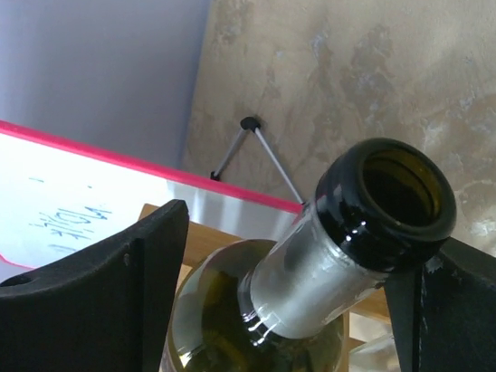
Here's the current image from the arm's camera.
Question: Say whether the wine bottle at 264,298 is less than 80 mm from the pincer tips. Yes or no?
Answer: Yes.

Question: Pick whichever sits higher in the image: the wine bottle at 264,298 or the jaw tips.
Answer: The jaw tips.

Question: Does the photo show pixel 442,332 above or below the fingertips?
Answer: Below.

